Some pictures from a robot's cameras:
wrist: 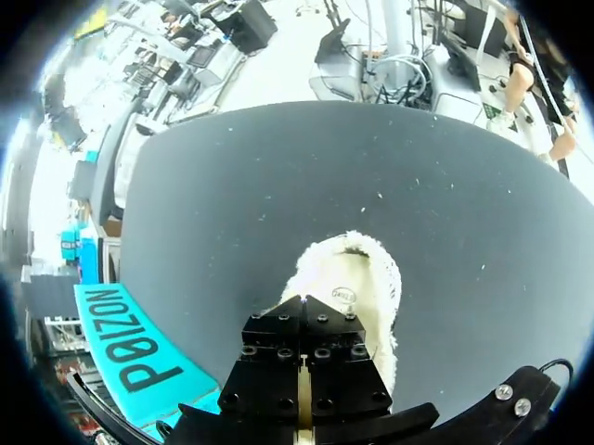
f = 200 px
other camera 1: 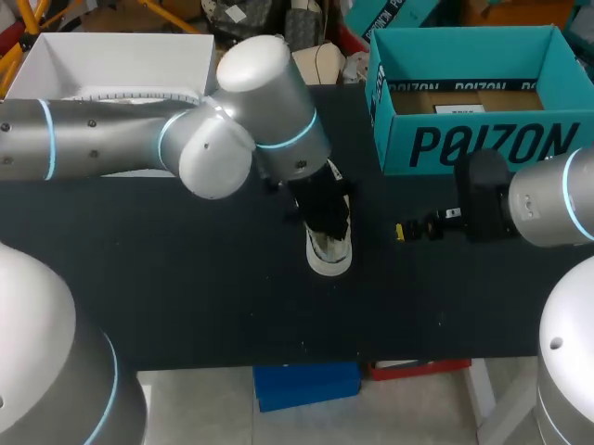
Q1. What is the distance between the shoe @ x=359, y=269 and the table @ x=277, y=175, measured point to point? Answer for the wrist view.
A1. 4.4 in

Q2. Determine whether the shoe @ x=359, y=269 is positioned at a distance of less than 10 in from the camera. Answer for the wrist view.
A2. Yes

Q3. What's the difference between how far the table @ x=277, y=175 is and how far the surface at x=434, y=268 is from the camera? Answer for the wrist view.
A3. 2.0 in

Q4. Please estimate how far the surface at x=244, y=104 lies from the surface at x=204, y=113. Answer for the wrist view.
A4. 15.9 in

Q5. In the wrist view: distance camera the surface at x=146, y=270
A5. 10.4 in

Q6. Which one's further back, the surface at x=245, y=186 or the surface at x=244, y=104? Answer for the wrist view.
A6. The surface at x=244, y=104

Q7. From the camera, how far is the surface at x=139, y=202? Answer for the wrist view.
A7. 11.5 in

